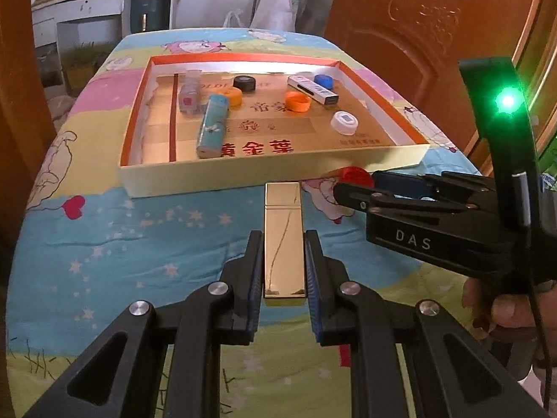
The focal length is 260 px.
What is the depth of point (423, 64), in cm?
63.3
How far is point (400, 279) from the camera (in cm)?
16.7
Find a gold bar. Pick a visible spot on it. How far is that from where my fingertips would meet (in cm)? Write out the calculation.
Where the fingertips would meet: pixel (284, 238), depth ≈ 13.1 cm
Gold bar: pixel (284, 238), depth ≈ 11.3 cm
Ahead = object depth - fingertip depth = 11.3 - 13.1 = -1.8 cm
Right of the fingertips ≈ 0.0 cm
Down from the fingertips ≈ -0.5 cm
Straight-line distance = √(ahead² + right² + down²) = √((-1.8)² + 0.0² + (-0.5)²) = 1.9 cm
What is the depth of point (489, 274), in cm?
8.3
